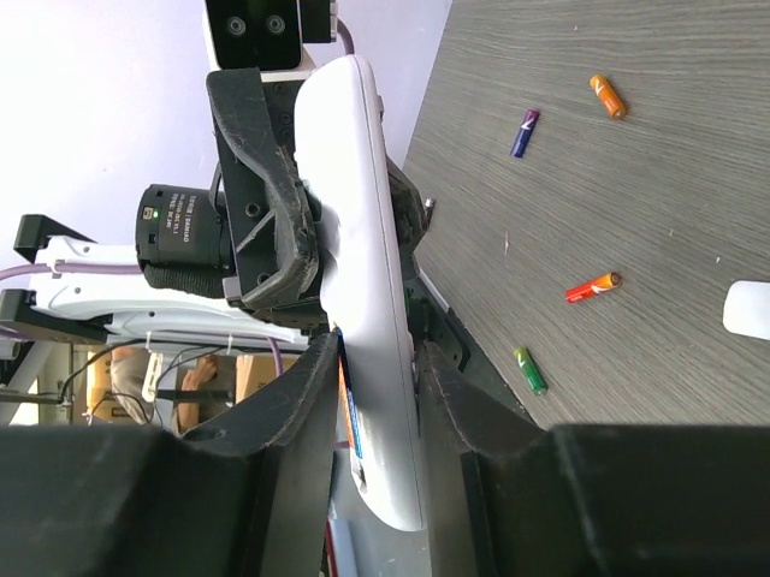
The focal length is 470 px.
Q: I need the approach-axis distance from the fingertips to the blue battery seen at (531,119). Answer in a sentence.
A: Measured along the approach axis, the fingertips are short of the blue battery seen at (531,119) by 11.8 in.
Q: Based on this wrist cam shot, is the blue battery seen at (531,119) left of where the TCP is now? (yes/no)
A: no
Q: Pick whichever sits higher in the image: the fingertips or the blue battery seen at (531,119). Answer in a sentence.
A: In the image, the blue battery seen at (531,119) appears higher than the fingertips.
